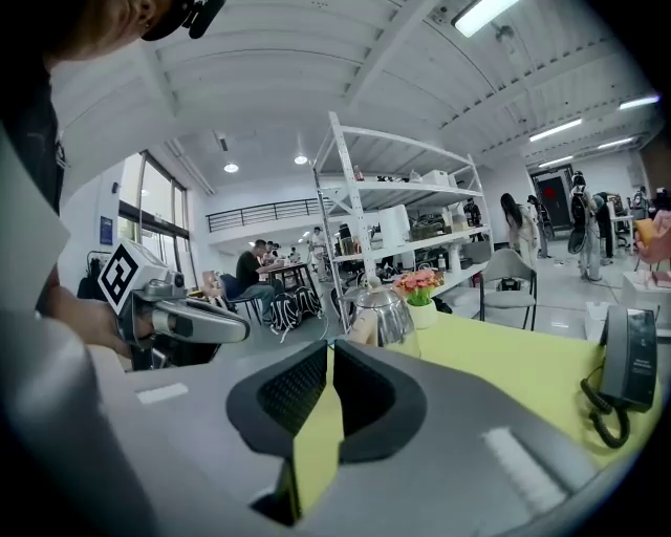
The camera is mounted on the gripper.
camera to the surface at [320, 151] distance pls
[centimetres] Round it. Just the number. 117
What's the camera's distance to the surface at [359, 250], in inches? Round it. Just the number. 46
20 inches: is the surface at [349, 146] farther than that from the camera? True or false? true
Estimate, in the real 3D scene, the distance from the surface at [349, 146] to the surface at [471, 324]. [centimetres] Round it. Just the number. 132
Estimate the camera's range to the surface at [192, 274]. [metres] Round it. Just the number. 4.51
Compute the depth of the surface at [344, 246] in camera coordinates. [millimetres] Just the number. 1282
